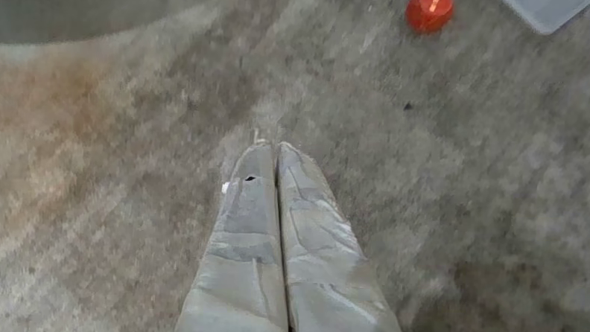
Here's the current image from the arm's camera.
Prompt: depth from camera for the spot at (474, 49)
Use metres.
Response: approximately 0.763 metres

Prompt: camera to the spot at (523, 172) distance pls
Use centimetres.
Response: approximately 71.4 centimetres

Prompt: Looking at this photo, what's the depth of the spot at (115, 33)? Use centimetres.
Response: approximately 71.1 centimetres

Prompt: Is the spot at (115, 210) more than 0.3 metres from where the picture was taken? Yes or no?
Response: yes

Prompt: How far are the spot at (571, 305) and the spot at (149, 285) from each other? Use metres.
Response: approximately 0.548 metres

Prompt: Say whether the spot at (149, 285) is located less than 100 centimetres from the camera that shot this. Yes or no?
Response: yes

